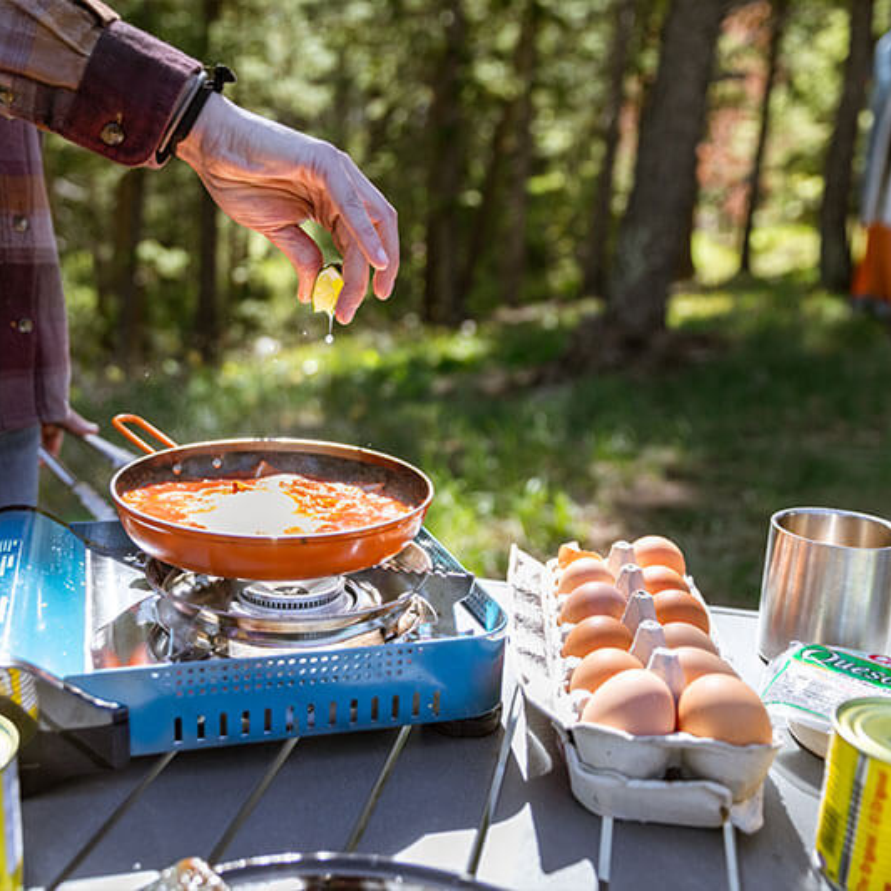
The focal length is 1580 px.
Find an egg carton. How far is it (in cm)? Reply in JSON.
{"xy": [617, 753], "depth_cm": 71.5}
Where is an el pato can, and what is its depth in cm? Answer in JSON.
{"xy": [886, 786], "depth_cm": 64.8}
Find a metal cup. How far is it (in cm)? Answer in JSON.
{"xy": [831, 580], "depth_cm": 87.4}
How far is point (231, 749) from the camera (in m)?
0.78
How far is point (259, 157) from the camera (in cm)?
79.8
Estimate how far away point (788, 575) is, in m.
0.89
